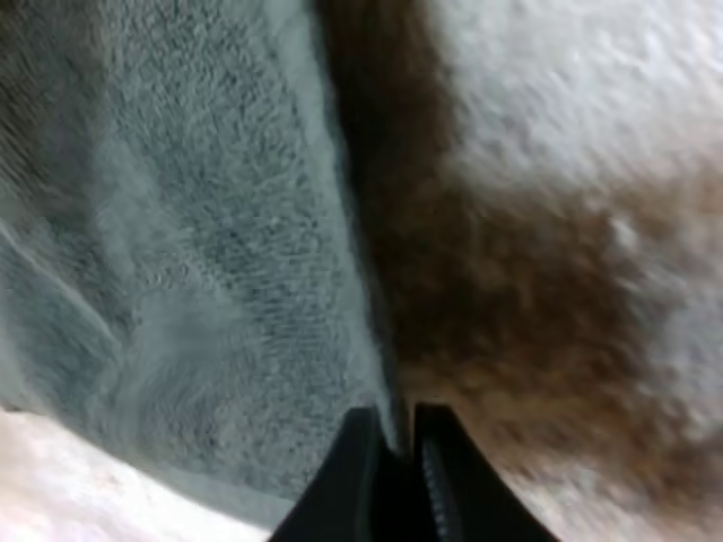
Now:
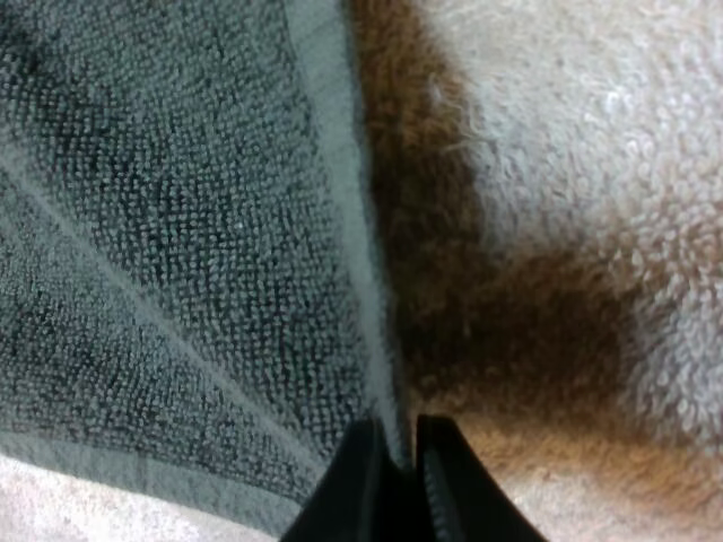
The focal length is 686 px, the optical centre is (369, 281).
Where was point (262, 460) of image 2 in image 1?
out of view
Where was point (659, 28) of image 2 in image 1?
out of view
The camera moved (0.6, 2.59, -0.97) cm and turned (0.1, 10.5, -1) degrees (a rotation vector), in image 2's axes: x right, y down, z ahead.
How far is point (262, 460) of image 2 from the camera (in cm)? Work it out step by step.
Match in image 1: out of view, so can't triangulate
Depth by eye ≈ 15.1 cm
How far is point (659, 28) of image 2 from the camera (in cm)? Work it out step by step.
Match in image 1: out of view, so can't triangulate
Depth by eye ≈ 9.6 cm
